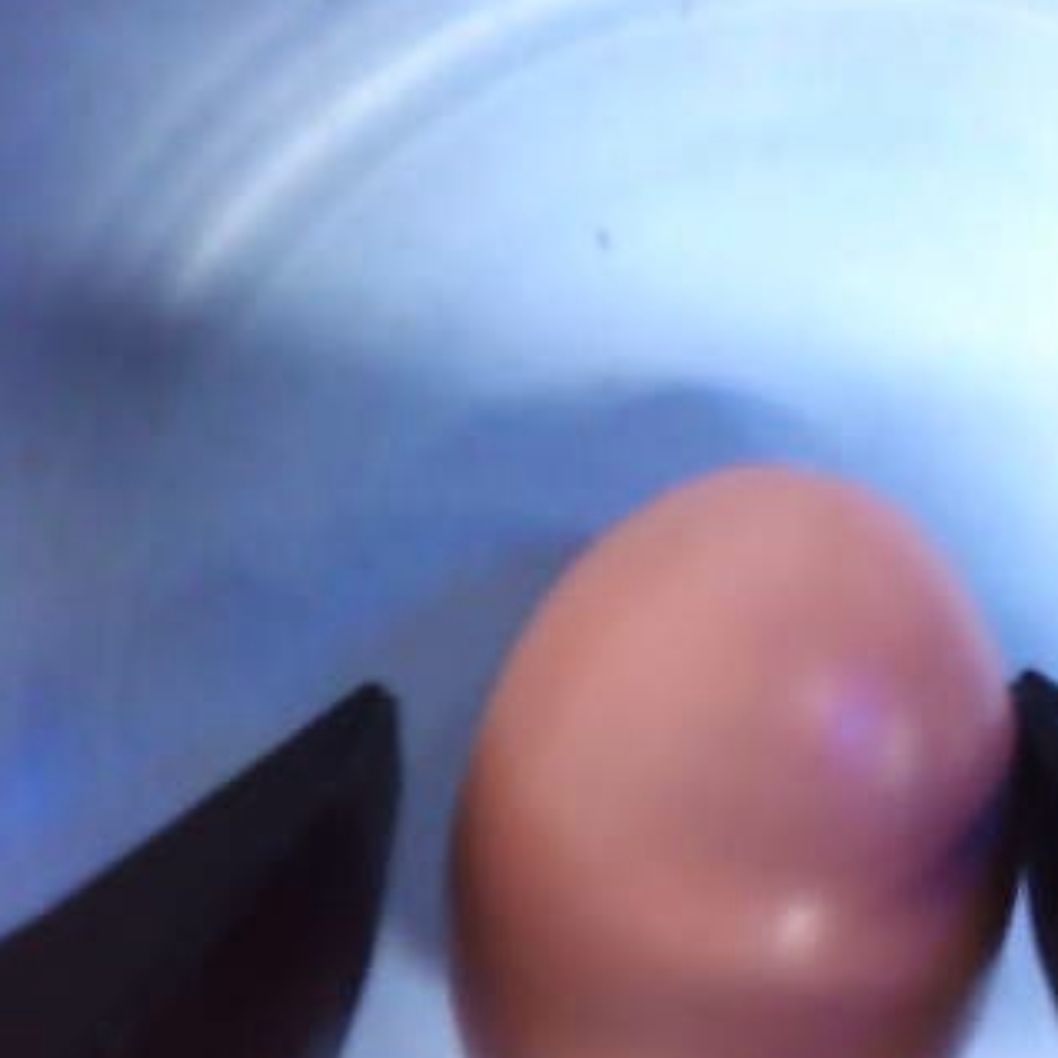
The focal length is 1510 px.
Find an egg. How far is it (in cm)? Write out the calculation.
Position in the image: (730, 873)
Edges: (460, 810), (999, 810)
Span in the image = 999 - 460 = 539 px
Physical span ≈ 3.9 cm
Distance from the camera = focal length · physical span / span in the image = 1510 · 3.9 / 539 = 10.9 cm
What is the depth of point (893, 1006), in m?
0.101
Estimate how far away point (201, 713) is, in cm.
15.2
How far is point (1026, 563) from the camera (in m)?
0.158
